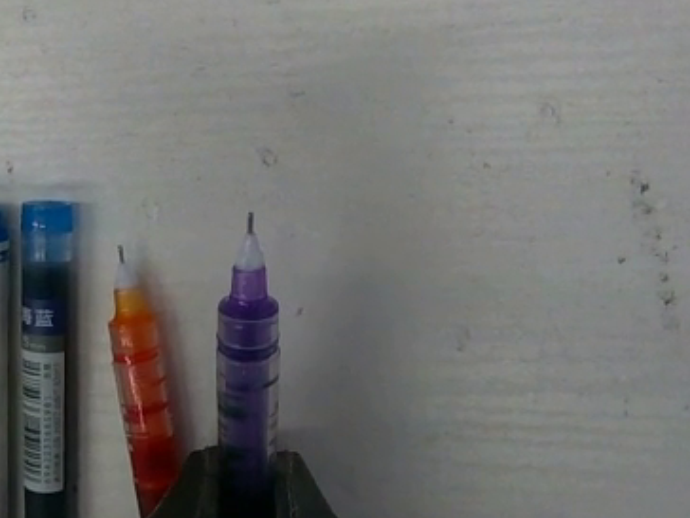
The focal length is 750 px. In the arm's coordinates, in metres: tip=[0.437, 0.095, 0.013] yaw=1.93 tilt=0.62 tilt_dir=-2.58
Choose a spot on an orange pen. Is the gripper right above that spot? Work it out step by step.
Orange pen: pixel (139, 372)
Going straight down, the gripper lands at: (247, 431)
Gap right in the image ≈ -0.020 m
Gap up in the image ≈ 0.013 m
Image right, in the arm's axes = (cos(yaw), sin(yaw)) = (cos(1.93), sin(1.93)) = (-0.352, 0.936)
Image up, in the arm's axes = (-sin(yaw), cos(yaw)) = (-0.936, -0.352)
Move = gap right * image right + gap up * image up = -0.020 * (-0.352, 0.936) + 0.013 * (-0.936, -0.352) = (-0.005, -0.023) m
Goal = tip + move = (0.437, 0.095) + (-0.005, -0.023) = (0.432, 0.072) m
Length of the move = sqrt((-0.005)^2 + (-0.023)^2) = 0.024 m
Lined up (within 0.02 m)? 0.024 >= 0.02, so no
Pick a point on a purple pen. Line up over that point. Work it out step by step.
Purple pen: pixel (249, 350)
Going straight down, the gripper lands at: (247, 431)
Gap right in the image ≈ 0.002 m
Gap up in the image ≈ 0.020 m
Image right, in the arm's axes = (cos(yaw), sin(yaw)) = (cos(1.93), sin(1.93)) = (-0.352, 0.936)
Image up, in the arm's axes = (-sin(yaw), cos(yaw)) = (-0.936, -0.352)
Move = gap right * image right + gap up * image up = 0.002 * (-0.352, 0.936) + 0.020 * (-0.936, -0.352) = (-0.019, -0.005) m
Goal = tip + move = (0.437, 0.095) + (-0.019, -0.005) = (0.418, 0.090) m
Length of the move = sqrt((-0.019)^2 + (-0.005)^2) = 0.01965 m
Lined up to begin with (within 0.02 m)? 0.01965 < 0.02, so yes
